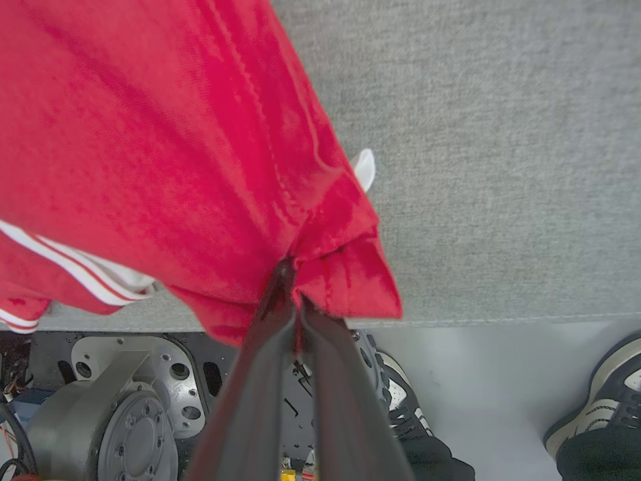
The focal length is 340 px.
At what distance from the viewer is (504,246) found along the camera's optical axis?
131 millimetres

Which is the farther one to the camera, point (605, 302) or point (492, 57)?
point (605, 302)

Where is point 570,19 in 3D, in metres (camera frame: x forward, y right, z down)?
(0.100, 0.072, -0.064)

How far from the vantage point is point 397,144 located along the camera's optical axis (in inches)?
4.63

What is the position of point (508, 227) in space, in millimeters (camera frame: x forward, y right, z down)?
(129, 68, -5)

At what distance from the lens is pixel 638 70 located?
4.10 inches

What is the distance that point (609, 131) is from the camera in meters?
0.113

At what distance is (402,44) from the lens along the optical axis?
0.105m

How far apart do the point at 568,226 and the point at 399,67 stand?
0.083m

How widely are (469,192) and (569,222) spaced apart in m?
0.038

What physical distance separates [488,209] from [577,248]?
37mm

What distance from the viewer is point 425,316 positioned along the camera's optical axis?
5.67 inches

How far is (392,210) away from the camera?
127 mm

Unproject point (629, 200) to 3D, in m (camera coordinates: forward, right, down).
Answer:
(0.123, 0.106, -0.014)

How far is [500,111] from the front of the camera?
11.2 centimetres

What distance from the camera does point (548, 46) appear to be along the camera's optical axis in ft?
0.338

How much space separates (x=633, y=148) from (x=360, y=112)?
89 mm

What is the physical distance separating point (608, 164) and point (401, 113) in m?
0.071

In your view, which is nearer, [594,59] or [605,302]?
[594,59]

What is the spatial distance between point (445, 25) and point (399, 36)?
0.51 inches

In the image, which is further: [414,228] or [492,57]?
[414,228]
